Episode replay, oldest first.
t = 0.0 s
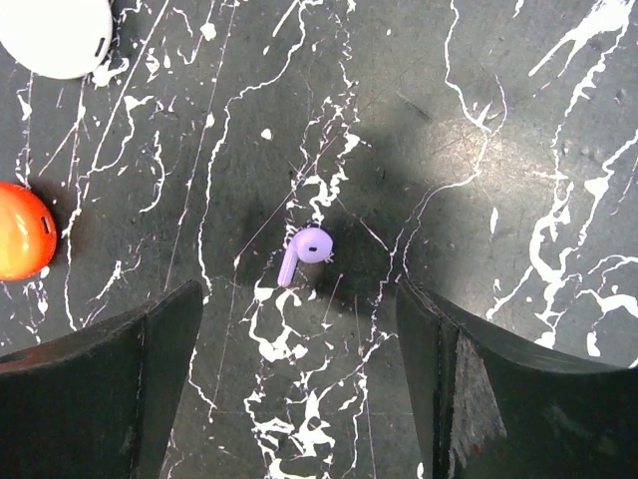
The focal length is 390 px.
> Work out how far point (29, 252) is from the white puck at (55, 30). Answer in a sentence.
A string stretched from point (29, 252) to the white puck at (55, 30) would measure 10.2 centimeters.
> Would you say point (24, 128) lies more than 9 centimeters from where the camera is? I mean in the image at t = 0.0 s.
yes
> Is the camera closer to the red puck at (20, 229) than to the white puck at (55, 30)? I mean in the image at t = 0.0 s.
no
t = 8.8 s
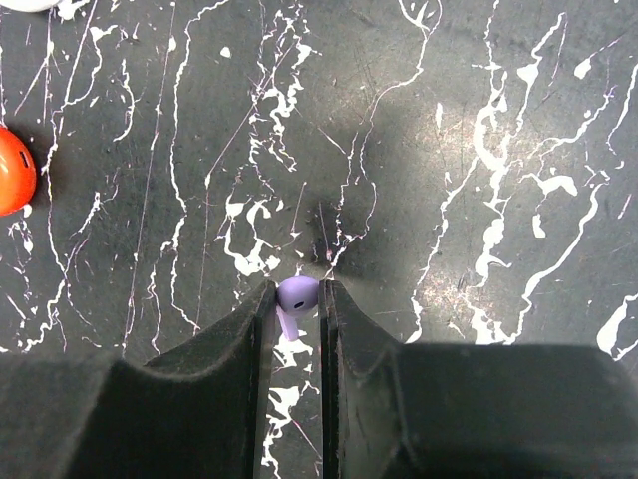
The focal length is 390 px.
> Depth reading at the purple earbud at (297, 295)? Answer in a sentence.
Looking through the camera, the purple earbud at (297, 295) is about 14.3 centimeters away.
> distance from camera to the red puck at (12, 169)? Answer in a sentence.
The red puck at (12, 169) lies at roughly 19.8 centimeters from the camera.
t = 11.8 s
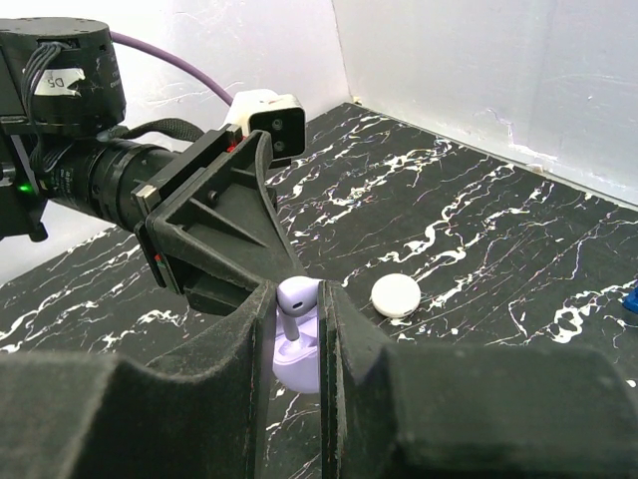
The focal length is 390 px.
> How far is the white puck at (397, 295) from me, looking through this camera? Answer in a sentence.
The z-distance from the camera to the white puck at (397, 295) is 39.8 centimeters.
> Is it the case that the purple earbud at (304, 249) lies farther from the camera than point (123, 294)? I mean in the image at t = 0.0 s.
no
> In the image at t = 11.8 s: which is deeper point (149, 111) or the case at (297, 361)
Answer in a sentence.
Comparing the case at (297, 361) and point (149, 111), the more distant object is point (149, 111).
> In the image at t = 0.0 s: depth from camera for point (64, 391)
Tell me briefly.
Judging by eye, point (64, 391) is 6.5 centimeters from the camera.
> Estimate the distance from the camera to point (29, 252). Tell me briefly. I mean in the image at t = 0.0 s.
Along the camera's viewing axis, point (29, 252) is 18.9 centimeters out.
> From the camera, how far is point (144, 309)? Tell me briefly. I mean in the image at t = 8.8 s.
Along the camera's viewing axis, point (144, 309) is 22.7 centimeters out.
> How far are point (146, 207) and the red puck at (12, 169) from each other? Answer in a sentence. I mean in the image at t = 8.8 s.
The 3D distance between point (146, 207) and the red puck at (12, 169) comes to 6.7 centimeters.
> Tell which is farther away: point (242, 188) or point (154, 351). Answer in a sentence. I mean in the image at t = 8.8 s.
Comparing point (242, 188) with point (154, 351), the object at greater depth is point (154, 351).
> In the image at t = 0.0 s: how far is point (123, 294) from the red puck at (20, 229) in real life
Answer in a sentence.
Taking depth into account, the red puck at (20, 229) and point (123, 294) are 5.5 centimeters apart.
